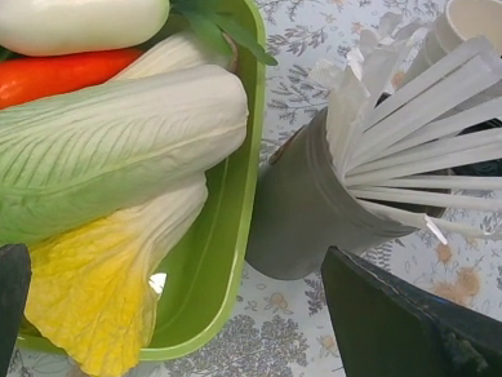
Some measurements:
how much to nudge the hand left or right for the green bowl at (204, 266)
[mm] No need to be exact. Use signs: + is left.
-19
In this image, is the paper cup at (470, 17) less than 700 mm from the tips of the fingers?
Yep
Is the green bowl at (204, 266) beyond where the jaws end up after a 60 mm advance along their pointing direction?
Yep
